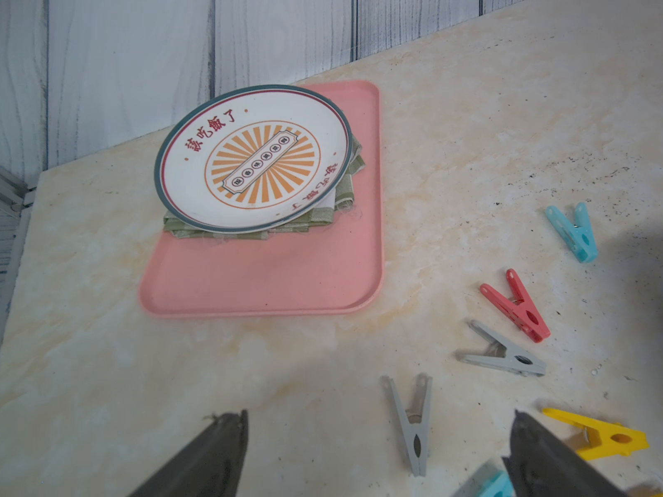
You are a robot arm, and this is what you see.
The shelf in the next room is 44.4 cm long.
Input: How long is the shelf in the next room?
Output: The shelf in the next room is 44.4 cm long.
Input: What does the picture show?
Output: A decorated plate sits on a green cloth on a pink tray, with colourful clothespins scattered on a pale surface nearby and dark gripper fingers at the bottom edge.
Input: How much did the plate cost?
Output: The photo can't tell me what the plate cost.
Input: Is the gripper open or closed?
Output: The gripper is open, with its two fingers spread apart.
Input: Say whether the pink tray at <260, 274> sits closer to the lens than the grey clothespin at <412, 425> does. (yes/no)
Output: No.
